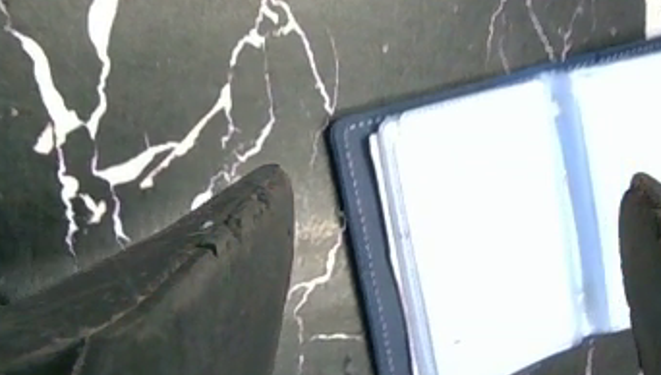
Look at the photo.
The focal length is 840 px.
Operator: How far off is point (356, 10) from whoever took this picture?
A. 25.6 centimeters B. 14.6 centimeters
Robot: A. 25.6 centimeters
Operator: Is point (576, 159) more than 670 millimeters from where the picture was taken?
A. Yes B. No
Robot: B. No
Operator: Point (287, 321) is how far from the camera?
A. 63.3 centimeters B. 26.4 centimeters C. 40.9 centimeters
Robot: B. 26.4 centimeters
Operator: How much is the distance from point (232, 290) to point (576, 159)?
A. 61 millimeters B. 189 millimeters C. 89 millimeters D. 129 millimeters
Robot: B. 189 millimeters
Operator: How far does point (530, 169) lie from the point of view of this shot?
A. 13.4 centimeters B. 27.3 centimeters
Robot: B. 27.3 centimeters
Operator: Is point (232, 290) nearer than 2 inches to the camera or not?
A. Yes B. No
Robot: B. No
